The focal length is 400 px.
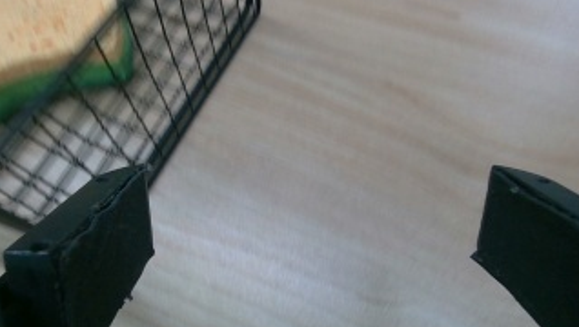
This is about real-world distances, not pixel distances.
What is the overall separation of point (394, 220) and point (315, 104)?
63 mm

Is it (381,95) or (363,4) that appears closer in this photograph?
(381,95)

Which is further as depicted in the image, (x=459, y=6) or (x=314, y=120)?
(x=459, y=6)

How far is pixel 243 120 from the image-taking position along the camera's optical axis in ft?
0.585

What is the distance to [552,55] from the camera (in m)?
0.198

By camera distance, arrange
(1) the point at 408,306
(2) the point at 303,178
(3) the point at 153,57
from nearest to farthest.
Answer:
(1) the point at 408,306, (2) the point at 303,178, (3) the point at 153,57

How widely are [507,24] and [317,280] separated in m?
0.166

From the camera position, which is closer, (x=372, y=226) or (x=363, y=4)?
(x=372, y=226)

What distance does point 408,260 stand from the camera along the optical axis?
0.154 metres

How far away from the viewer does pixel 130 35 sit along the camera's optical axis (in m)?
0.186

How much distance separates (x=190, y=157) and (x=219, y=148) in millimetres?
13

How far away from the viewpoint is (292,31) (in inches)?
7.94

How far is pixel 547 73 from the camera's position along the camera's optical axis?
0.193 metres

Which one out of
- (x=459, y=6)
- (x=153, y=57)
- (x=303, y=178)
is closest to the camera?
(x=303, y=178)

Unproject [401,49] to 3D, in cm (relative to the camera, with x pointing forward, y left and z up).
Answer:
(19.8, -5.6, 5.7)

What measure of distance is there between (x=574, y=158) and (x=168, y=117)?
18.0cm

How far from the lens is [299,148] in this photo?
0.173 meters

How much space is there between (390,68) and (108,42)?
12.9 cm

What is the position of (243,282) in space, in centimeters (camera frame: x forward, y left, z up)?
(15.0, 1.8, -4.5)

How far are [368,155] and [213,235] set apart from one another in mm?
73

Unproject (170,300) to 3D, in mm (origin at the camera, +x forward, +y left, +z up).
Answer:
(146, 44, -51)

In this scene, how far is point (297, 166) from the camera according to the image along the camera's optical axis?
169 mm

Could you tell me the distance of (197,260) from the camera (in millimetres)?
153
